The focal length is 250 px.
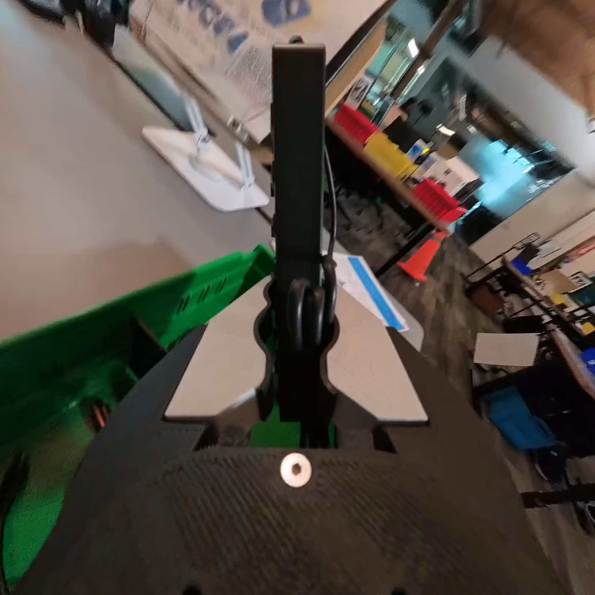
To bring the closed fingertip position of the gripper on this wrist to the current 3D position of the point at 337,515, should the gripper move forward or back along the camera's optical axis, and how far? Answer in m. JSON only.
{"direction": "back", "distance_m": 0.109}

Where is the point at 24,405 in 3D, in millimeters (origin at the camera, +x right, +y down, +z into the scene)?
(-162, 64, 149)

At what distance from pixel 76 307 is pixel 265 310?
23.1 cm

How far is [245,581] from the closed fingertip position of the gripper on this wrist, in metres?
0.129

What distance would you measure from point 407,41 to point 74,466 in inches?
279.90

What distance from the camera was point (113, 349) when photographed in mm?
182

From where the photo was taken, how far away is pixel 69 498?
0.049m

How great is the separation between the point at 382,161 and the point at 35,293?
5.735 ft

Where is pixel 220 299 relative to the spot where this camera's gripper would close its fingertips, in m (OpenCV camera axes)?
(-0.086, 0.016, 0.125)

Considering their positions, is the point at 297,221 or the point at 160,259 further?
the point at 160,259

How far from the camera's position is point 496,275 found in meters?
3.842

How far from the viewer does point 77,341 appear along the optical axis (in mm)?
147

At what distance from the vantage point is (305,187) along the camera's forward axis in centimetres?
10.6

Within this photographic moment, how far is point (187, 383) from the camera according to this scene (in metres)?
0.071

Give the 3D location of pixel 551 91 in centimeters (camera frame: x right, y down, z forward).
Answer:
(483.2, -391.3, 474.3)

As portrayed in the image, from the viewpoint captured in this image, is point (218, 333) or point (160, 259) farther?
point (160, 259)

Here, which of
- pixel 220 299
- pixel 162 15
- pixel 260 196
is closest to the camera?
pixel 220 299

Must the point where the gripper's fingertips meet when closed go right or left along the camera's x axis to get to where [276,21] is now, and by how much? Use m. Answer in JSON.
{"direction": "left", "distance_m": 0.026}

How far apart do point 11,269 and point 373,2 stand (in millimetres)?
483

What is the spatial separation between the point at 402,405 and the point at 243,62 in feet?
1.434

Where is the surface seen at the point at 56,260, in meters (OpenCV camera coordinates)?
(-0.237, -0.036, 0.246)

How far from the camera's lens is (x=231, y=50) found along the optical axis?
329mm

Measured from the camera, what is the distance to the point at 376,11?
0.981 ft

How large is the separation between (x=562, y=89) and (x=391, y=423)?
7.809 meters

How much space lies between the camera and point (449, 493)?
1.84 inches

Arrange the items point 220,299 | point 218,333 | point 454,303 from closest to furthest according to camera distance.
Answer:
point 218,333 < point 220,299 < point 454,303

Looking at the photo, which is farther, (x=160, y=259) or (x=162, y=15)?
(x=162, y=15)
